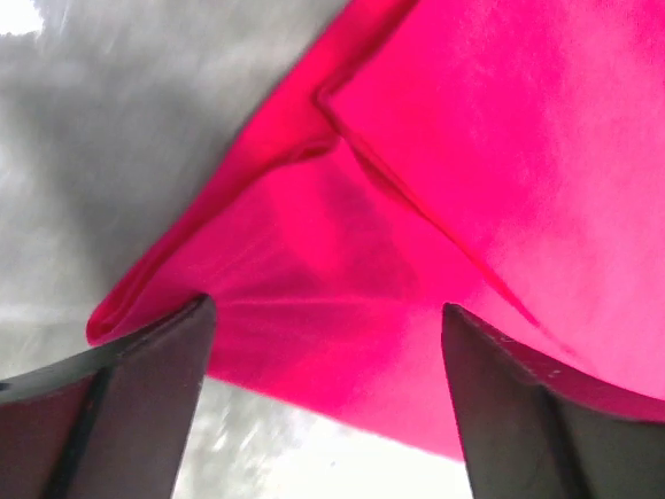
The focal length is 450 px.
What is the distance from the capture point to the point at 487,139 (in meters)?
0.151

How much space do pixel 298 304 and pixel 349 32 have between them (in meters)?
0.090

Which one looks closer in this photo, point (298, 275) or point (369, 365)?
point (298, 275)

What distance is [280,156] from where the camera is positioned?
0.434 ft

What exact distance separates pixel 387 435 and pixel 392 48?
0.617 feet

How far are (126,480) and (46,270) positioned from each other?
0.069 meters

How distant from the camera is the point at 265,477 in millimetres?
226

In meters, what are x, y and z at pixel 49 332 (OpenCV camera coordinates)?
(-0.089, 0.026, 0.142)

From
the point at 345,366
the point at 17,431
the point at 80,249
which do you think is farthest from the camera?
the point at 345,366

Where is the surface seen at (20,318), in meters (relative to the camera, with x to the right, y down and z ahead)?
(-0.094, 0.021, 0.136)

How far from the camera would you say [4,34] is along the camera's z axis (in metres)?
0.099

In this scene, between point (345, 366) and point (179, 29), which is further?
point (345, 366)

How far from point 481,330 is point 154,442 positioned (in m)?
0.083

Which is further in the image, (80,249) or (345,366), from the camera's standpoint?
(345,366)

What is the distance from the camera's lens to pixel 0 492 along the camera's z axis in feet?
0.203

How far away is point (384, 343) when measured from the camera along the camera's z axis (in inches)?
7.56

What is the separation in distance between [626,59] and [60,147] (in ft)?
0.587

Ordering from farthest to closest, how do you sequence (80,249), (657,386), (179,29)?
1. (657,386)
2. (80,249)
3. (179,29)

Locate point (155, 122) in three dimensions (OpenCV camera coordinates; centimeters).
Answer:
(-4.6, -3.3, 11.8)

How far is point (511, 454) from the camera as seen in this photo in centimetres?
8.3

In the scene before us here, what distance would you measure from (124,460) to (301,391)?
10.8 cm

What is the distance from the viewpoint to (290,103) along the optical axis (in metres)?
0.125

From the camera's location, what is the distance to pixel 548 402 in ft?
0.229
